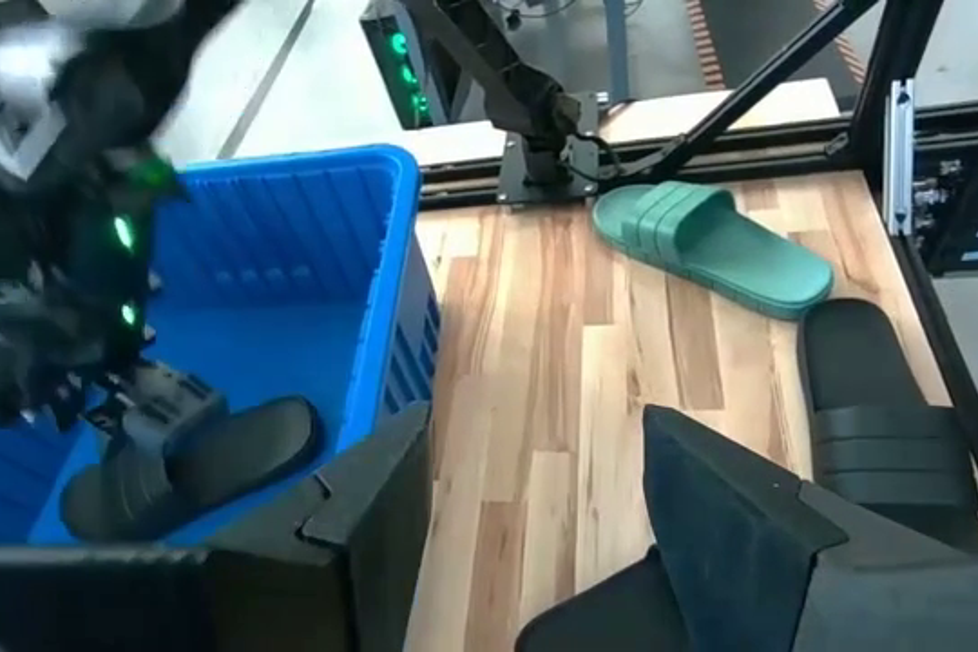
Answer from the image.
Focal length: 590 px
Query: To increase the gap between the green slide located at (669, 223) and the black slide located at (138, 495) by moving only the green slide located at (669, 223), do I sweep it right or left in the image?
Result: Right.
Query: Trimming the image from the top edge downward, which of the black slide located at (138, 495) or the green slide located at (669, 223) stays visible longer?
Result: The black slide.
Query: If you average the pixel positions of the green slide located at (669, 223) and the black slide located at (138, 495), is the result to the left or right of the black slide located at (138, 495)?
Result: Right.
